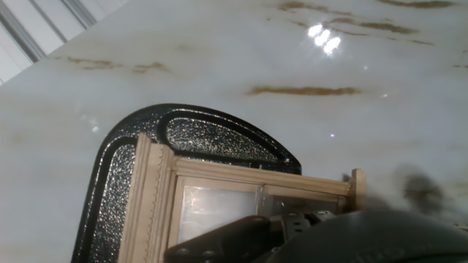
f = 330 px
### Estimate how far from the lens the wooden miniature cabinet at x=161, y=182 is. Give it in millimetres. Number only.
206

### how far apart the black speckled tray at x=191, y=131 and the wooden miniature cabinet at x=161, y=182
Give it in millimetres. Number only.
43

